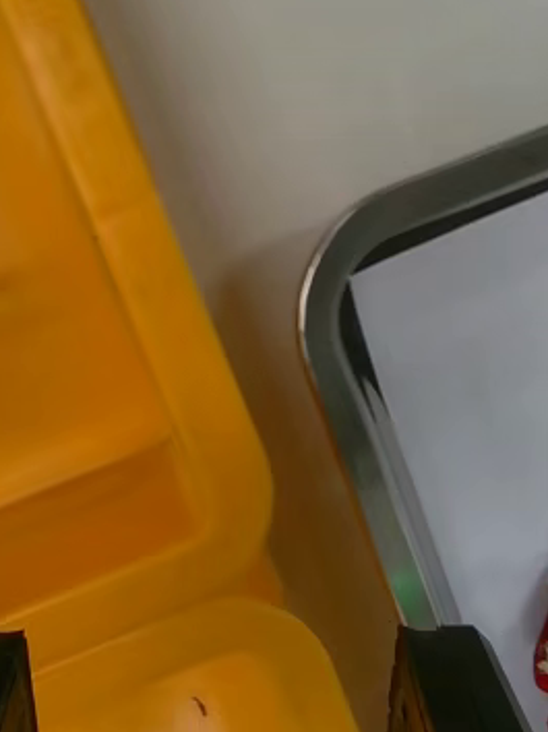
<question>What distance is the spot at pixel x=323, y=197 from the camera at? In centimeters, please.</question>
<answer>25.0</answer>
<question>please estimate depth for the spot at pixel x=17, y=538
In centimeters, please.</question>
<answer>24.0</answer>
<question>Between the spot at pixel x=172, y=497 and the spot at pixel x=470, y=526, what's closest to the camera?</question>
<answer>spot at pixel x=172, y=497</answer>
